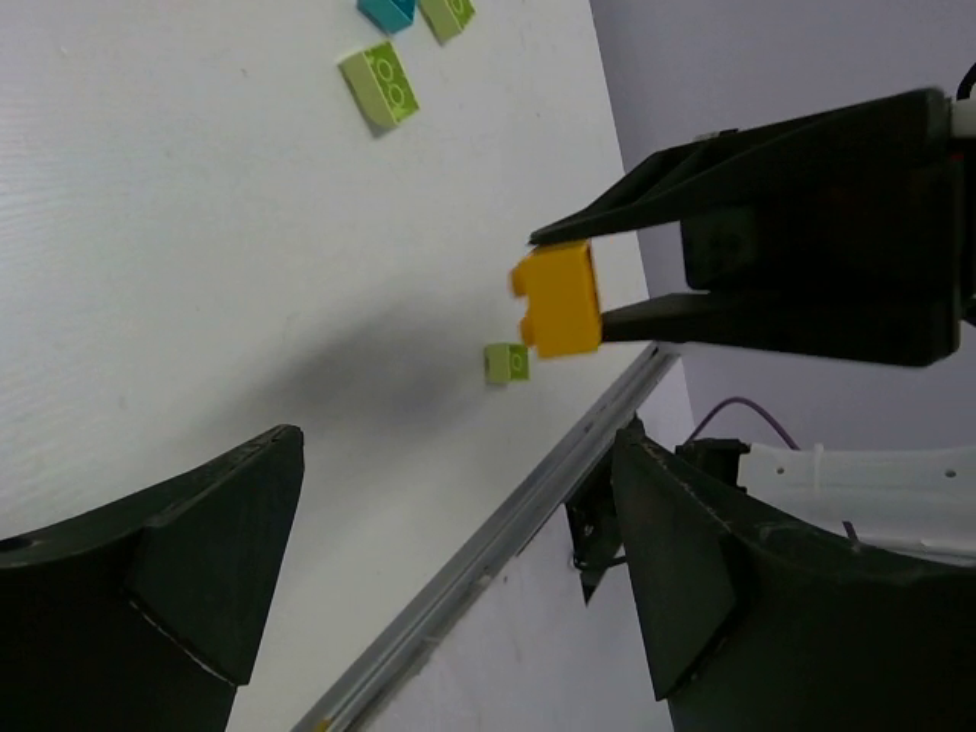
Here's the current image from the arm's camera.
**Question:** Would the green lego near 374,72 need a longer hook than the orange lego near 557,281 to pull it in to the camera? Answer in JSON.
**Answer:** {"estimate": "yes"}

**Question:** Which of the green lego near 374,72 or the orange lego near 557,281 could a straight wire from the camera reach using the shorter length? Answer in JSON.
**Answer:** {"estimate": "the orange lego"}

**Question:** Would the orange lego near 557,281 have to shift right in the image to move horizontally toward the green lego near 374,72? Answer in JSON.
**Answer:** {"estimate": "no"}

**Question:** After the wrist spins the camera half a turn around its viewing axis, where would the green lego near 374,72 be relative to the orange lego near 557,281: right or left? Answer in JSON.
**Answer:** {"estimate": "right"}

